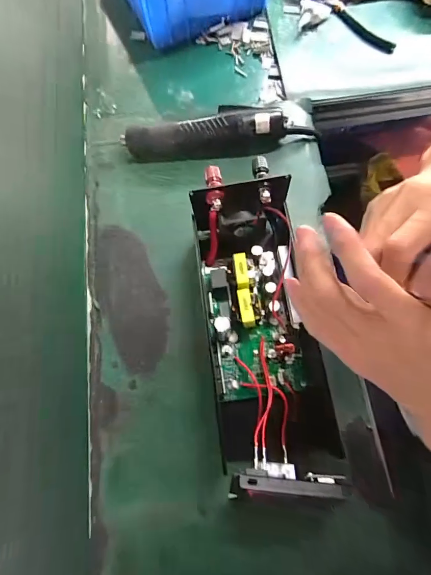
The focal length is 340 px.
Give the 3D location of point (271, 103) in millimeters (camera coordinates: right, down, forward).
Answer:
(77, -253, 465)

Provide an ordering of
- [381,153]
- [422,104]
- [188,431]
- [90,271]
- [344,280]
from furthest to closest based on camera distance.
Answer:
[381,153] → [422,104] → [90,271] → [188,431] → [344,280]

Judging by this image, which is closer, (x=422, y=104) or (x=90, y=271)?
(x=90, y=271)

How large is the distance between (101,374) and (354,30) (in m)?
0.58

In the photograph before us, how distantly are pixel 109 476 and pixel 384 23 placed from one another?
0.69 metres

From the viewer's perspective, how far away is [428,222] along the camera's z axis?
204 millimetres

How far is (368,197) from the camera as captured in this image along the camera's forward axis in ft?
3.35

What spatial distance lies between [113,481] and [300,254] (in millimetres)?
273

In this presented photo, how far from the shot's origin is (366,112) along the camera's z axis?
0.49 meters

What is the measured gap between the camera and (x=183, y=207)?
419 mm

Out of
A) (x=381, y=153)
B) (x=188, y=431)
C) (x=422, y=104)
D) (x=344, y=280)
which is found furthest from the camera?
(x=381, y=153)

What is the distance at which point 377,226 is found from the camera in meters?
0.23

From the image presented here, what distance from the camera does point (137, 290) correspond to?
381 mm

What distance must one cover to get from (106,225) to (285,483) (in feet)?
1.09

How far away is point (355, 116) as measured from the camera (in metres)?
0.49

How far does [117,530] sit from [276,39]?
2.137ft

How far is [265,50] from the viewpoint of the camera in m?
0.49

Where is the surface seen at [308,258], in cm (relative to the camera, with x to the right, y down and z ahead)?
(6.0, -1.8, 21.8)

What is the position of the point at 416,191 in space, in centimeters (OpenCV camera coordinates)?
(13.0, -6.2, 21.9)

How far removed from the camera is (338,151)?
1016 mm

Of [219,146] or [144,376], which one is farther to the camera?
[219,146]

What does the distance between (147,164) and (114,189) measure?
0.06 metres

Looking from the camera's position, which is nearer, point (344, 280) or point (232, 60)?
point (344, 280)
